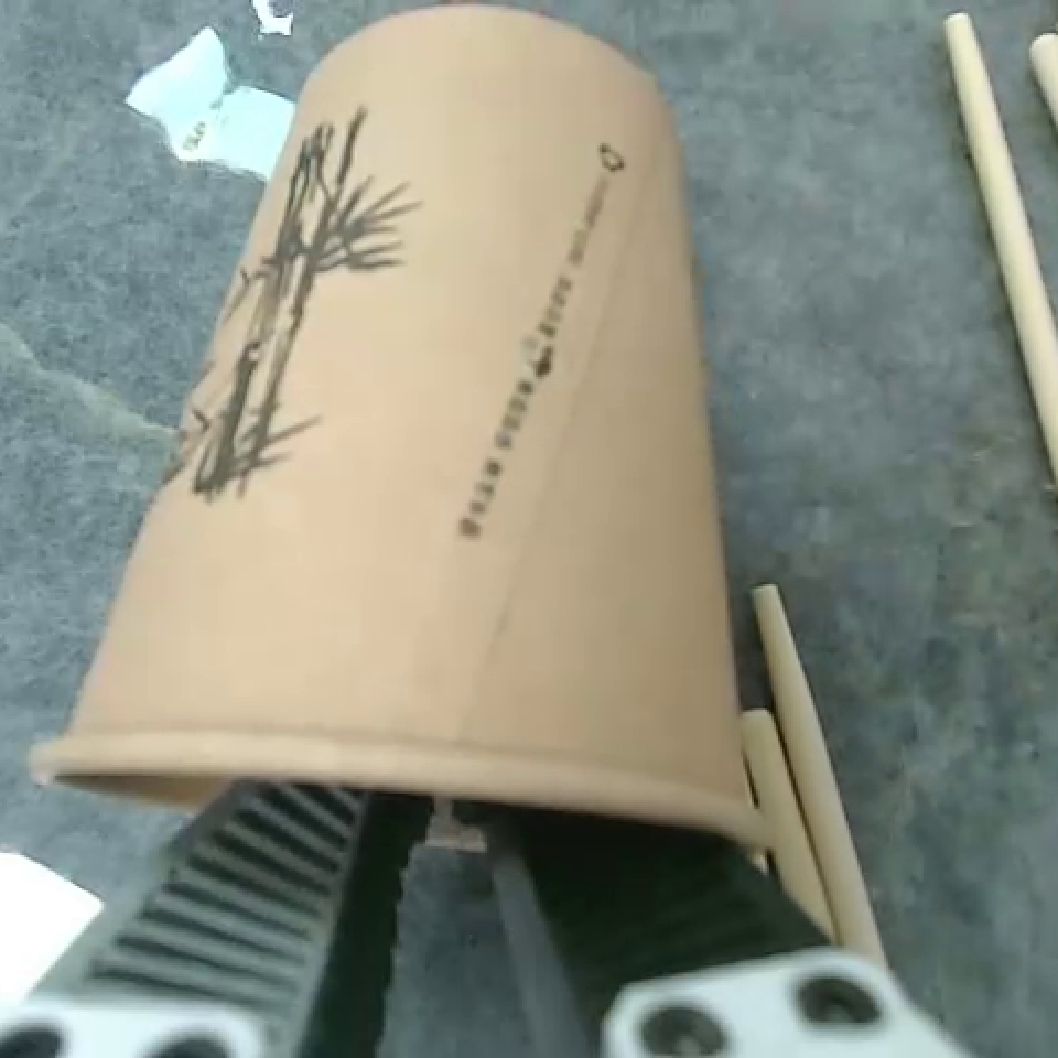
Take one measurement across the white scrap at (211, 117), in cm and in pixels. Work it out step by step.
Physical span ≈ 1.8 cm
Edge pixels: (176, 157), (240, 87)
Span in pixels = √((240 - 176)² + (157 - 87)²) = 95 px
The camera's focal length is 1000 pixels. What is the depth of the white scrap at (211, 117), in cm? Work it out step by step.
Depth = focal length · physical span / span in pixels = 1000 · 1.8 / 95 = 18.9 cm
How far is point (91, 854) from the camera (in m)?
0.154
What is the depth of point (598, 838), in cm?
8.9
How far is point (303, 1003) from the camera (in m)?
0.075
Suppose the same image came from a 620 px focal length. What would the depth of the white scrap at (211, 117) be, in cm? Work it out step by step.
Depth = focal length · physical span / span in pixels = 620 · 1.8 / 95 = 11.7 cm
